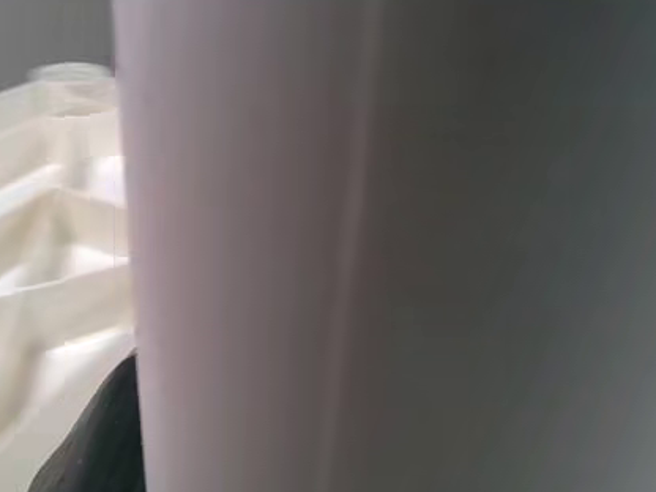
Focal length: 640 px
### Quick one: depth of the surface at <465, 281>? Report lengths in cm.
4.8 centimeters

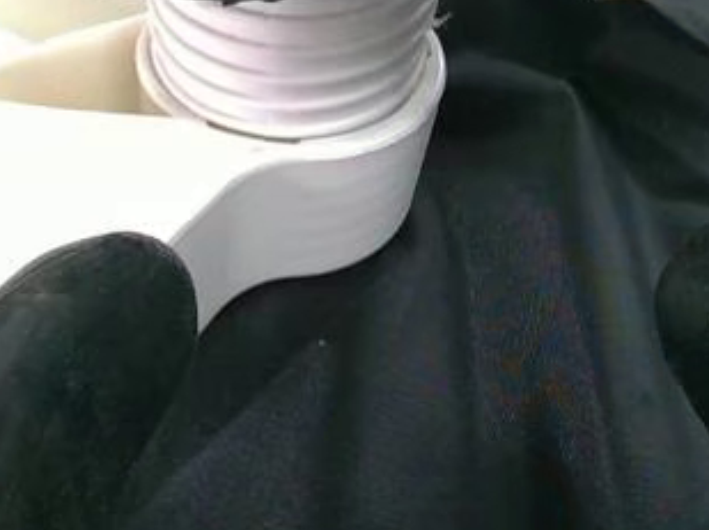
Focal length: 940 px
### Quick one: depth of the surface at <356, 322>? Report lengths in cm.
15.7 centimeters

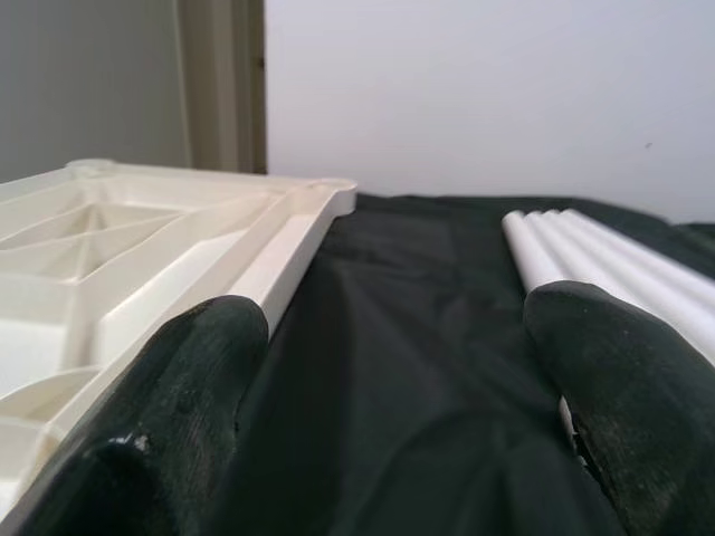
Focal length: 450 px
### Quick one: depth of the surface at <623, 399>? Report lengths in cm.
7.0 centimeters

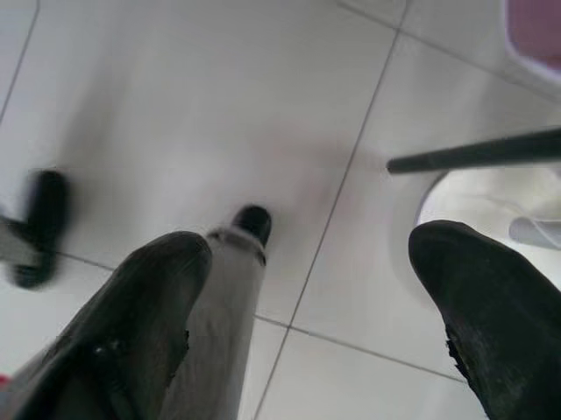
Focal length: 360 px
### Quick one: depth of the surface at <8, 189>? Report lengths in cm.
59.9 centimeters

